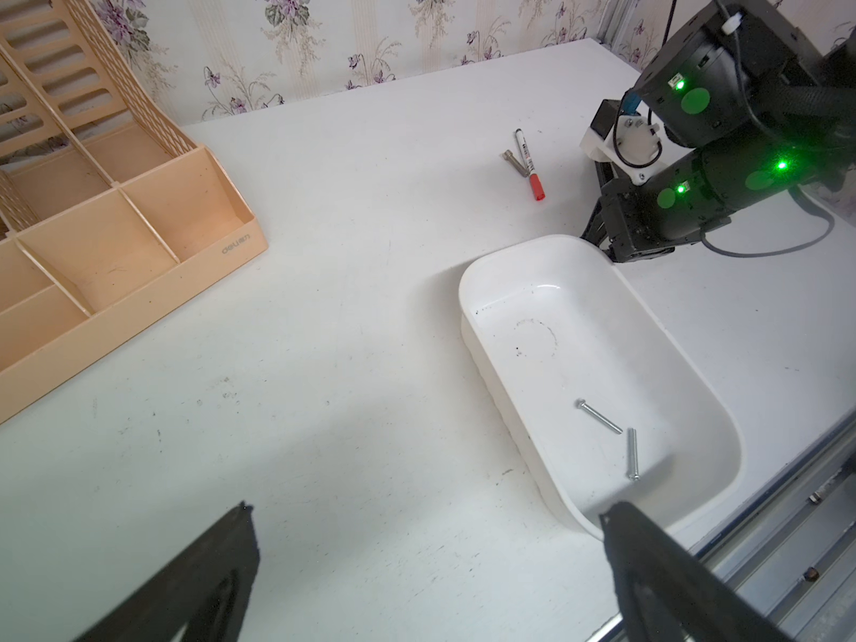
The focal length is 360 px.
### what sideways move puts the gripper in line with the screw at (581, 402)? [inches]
It comes to 5.5 in to the right.

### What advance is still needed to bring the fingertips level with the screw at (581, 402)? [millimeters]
About 208 mm, forward only.

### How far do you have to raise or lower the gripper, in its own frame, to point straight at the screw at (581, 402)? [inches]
Go 5.3 in down.

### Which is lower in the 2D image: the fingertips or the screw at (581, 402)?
In the 2D image, the fingertips appear lower than the screw at (581, 402).

